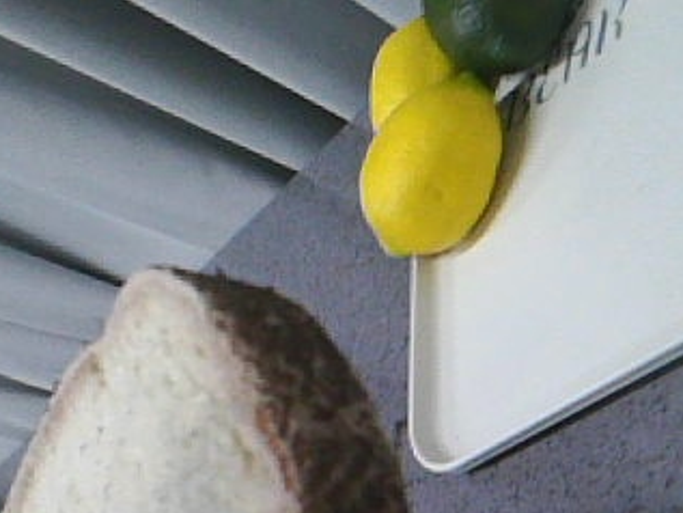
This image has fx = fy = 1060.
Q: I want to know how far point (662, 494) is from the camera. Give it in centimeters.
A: 35.4 cm from the camera.
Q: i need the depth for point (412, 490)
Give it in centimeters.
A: Maybe 48.1 cm.
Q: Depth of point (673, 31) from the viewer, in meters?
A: 0.458 m or so.
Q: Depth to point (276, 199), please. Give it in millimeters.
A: Roughly 786 mm.
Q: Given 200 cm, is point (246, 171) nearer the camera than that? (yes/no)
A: Yes
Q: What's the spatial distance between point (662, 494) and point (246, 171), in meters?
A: It comes to 0.488 m.
